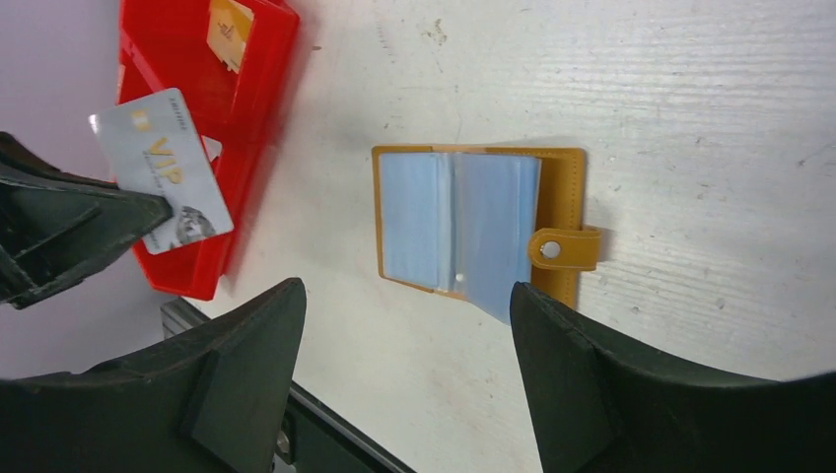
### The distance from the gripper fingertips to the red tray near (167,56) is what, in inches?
The red tray near (167,56) lies roughly 15.6 inches from the fingertips.

